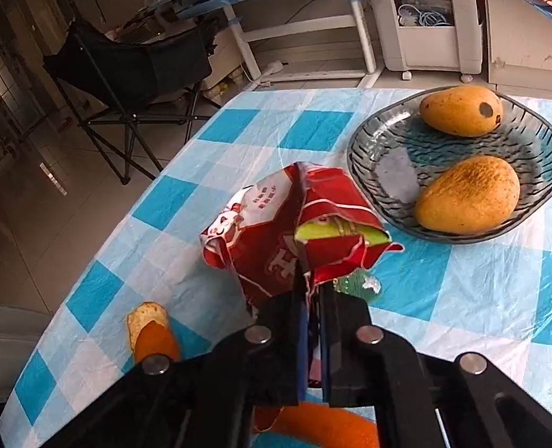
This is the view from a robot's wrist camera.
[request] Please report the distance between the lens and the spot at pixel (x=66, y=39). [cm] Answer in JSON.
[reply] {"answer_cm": 70.1}
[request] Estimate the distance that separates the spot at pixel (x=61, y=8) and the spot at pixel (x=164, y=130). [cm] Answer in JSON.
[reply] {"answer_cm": 235.1}
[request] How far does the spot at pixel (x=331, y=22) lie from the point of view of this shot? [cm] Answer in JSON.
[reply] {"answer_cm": 105.2}
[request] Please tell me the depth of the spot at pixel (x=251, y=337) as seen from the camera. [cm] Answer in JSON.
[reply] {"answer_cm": 8.0}
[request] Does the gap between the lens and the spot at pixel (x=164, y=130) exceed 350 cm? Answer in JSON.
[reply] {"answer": false}
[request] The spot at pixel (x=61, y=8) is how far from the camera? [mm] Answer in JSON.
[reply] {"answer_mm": 2159}
